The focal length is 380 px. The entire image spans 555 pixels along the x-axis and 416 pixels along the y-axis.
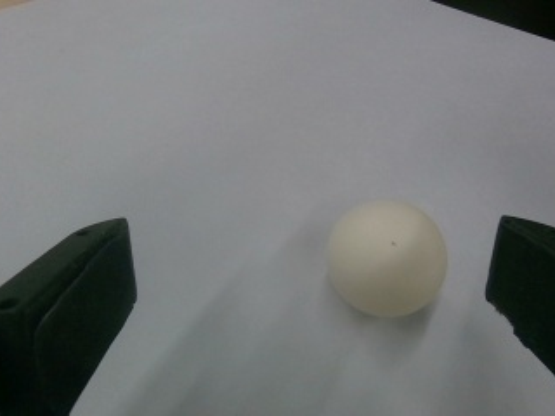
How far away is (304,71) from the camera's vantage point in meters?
0.24

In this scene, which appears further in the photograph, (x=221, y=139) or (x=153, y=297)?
(x=221, y=139)

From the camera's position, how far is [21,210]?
0.503 feet

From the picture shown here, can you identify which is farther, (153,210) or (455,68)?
(455,68)

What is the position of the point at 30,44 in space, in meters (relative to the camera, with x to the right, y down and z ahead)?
(-0.155, -0.103, 0.232)

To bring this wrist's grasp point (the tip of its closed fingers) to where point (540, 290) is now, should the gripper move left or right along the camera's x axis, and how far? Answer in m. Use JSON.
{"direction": "right", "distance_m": 0.040}

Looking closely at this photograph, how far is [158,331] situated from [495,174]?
179mm

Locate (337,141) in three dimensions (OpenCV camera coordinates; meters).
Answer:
(0.032, -0.035, 0.200)

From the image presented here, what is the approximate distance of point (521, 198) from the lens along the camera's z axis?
0.611ft

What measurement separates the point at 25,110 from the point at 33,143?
1.12 inches

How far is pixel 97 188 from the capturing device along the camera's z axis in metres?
0.17

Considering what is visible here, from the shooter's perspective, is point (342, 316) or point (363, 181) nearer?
point (342, 316)

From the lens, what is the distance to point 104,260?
0.07 m

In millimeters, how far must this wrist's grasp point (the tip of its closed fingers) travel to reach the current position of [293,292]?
37

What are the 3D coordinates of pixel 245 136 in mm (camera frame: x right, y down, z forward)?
(-17, -37, 196)

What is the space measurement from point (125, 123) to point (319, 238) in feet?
0.38

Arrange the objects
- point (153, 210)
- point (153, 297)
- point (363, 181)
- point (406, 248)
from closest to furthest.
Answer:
point (406, 248) < point (153, 297) < point (153, 210) < point (363, 181)

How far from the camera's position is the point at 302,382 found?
0.12 m

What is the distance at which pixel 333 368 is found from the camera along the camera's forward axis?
12.6 centimetres

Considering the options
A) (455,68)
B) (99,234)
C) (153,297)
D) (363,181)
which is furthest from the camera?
(455,68)

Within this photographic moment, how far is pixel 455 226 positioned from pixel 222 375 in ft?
0.39

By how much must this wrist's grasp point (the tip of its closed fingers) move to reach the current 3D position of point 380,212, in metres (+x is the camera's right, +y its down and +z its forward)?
(0.025, -0.006, 0.008)

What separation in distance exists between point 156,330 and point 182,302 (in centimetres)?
1.3

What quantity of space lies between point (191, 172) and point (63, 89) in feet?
0.32

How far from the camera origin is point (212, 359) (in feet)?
0.41

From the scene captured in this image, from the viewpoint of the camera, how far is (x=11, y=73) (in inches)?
8.32

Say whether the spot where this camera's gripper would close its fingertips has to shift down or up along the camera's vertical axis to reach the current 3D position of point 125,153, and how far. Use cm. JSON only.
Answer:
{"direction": "up", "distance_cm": 3.4}
